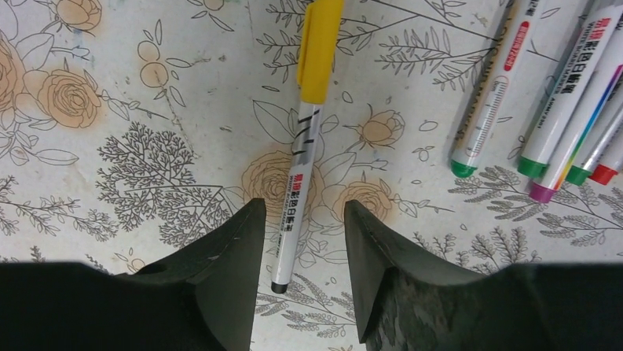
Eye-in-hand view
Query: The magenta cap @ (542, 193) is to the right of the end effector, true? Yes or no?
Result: yes
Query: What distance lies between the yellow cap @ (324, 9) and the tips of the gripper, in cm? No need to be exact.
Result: 8 cm away.
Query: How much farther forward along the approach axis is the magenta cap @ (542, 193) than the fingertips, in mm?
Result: The magenta cap @ (542, 193): 8 mm.
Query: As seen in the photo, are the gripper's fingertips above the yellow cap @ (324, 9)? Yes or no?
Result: No.
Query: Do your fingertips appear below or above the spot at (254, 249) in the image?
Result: The fingertips appear above the spot at (254, 249) in the image.
